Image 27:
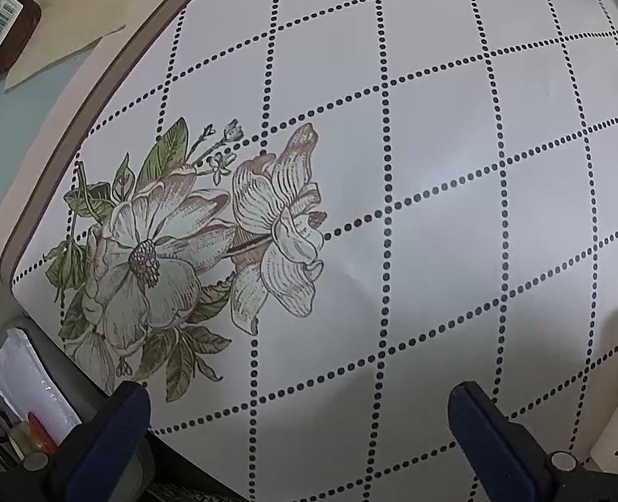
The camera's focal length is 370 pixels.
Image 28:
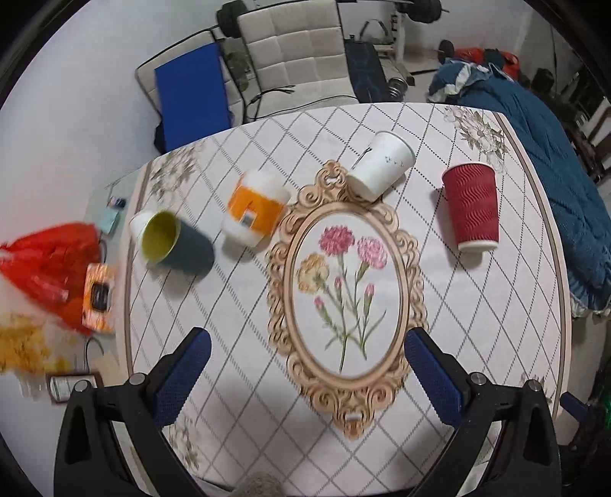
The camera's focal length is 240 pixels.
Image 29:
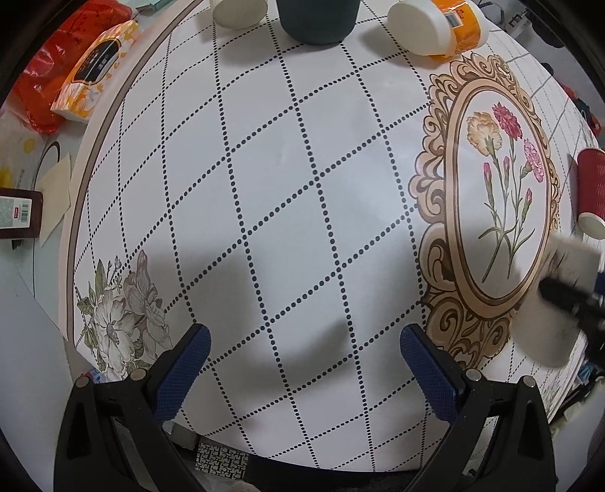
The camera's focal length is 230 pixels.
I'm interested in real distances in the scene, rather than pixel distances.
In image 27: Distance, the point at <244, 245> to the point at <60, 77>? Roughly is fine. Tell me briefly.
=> About 18 centimeters.
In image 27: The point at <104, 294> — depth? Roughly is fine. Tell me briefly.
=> The point at <104, 294> sits about 17 centimeters away.
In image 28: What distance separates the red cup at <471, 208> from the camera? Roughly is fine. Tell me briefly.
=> About 24 centimeters.
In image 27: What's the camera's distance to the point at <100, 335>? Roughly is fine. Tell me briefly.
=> Estimated at 17 centimeters.
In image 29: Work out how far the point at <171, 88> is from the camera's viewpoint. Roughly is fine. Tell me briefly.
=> Close to 15 centimeters.
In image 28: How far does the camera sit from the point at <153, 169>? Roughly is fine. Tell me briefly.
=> Roughly 43 centimeters.
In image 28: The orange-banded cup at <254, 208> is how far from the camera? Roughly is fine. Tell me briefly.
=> Around 28 centimeters.
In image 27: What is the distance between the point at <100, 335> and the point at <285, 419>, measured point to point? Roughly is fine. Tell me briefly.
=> Best guess: 11 centimeters.
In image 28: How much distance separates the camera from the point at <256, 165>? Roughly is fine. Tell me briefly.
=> 37 centimeters, roughly.
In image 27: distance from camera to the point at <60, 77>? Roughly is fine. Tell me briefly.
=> About 19 centimeters from the camera.
